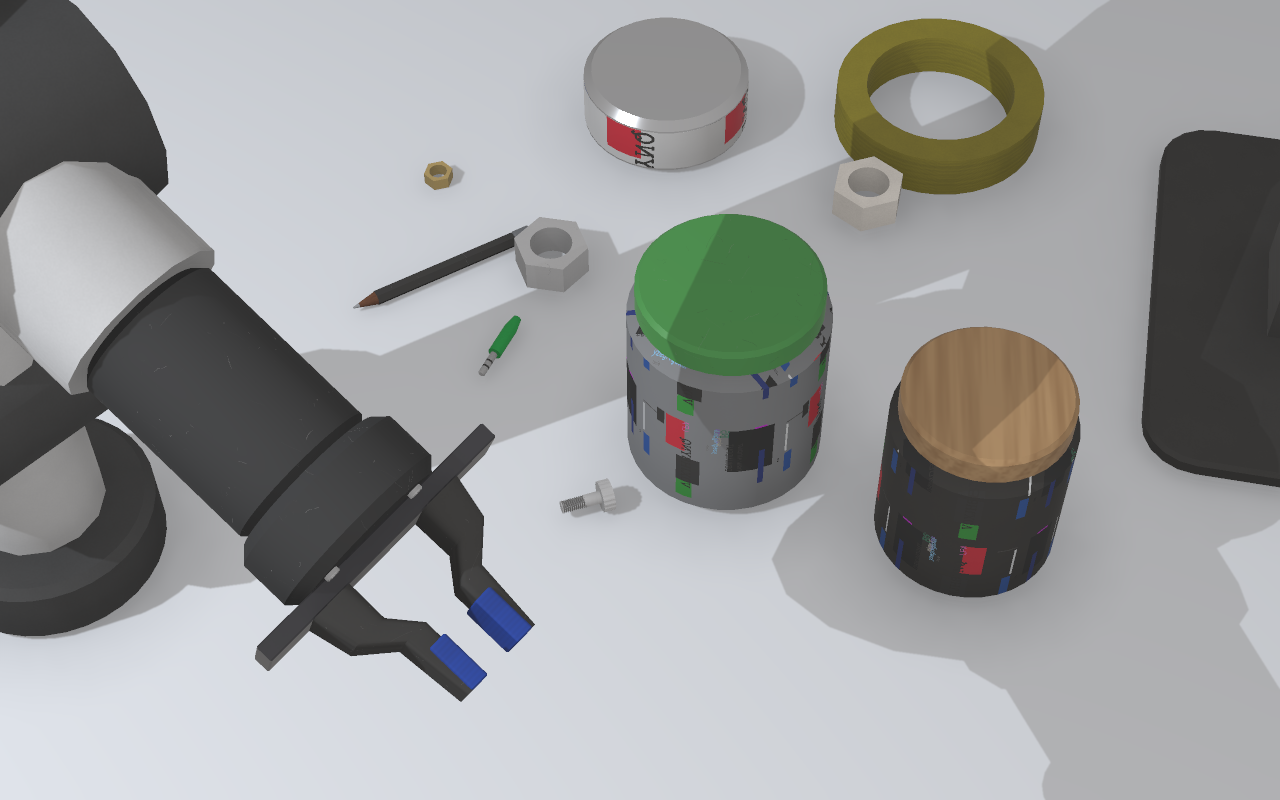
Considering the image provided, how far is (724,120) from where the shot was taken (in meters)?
1.067

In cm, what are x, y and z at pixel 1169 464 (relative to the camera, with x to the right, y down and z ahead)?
(24.2, 2.9, 96.4)

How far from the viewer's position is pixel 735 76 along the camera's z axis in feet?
3.532

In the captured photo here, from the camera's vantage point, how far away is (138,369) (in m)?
0.597

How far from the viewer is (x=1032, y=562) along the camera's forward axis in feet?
2.984

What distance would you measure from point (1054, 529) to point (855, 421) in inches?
4.60

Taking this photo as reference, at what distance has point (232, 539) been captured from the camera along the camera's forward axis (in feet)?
3.092

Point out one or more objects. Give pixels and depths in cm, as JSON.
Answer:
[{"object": "plug", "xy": [500, 343], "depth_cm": 100.4}, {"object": "jar", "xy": [727, 361], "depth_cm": 86.8}]

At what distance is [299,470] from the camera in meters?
0.596

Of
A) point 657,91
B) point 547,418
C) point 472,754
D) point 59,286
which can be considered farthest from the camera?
point 657,91

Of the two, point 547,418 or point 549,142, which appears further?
point 549,142

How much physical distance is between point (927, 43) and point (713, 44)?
116mm

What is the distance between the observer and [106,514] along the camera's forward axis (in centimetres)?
90.8

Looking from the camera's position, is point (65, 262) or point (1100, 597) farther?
point (1100, 597)

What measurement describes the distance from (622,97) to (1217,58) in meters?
0.328

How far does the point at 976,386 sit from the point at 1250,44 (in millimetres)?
383

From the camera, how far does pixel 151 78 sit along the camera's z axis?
112.8cm

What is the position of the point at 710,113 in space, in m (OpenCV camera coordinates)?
(0.035, -0.144, 1.061)
